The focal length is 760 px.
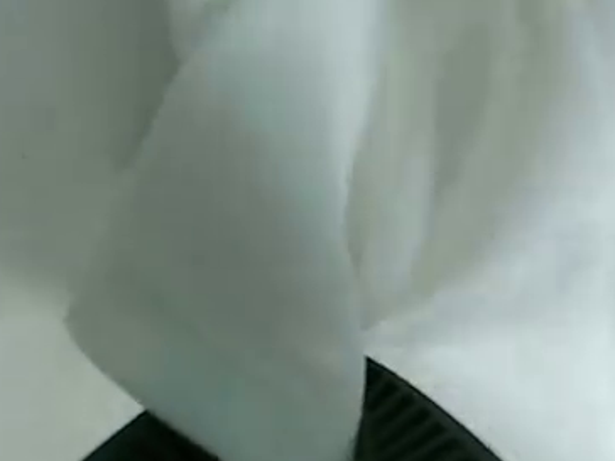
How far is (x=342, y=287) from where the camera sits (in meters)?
0.131

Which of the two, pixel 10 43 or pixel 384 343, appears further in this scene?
pixel 384 343

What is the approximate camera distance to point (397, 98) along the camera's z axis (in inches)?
4.75

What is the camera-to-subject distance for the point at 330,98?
11.8 centimetres

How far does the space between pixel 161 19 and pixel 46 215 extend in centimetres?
3.6

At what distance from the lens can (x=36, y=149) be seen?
4.53 inches

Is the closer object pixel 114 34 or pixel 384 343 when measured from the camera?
pixel 114 34

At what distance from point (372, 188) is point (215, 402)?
4.3 cm

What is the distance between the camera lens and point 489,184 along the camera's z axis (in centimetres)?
12.6

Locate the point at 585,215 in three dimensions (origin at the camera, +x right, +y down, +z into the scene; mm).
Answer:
(48, -3, 131)

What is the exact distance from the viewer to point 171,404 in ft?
0.393

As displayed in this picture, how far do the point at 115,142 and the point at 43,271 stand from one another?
2.6cm

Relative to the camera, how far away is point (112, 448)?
10.4 centimetres

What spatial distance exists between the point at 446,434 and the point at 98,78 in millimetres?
71

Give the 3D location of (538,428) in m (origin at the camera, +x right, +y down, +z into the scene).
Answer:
(0.046, 0.040, 0.150)

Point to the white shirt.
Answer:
[277,250]

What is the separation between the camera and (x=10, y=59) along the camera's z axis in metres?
0.109
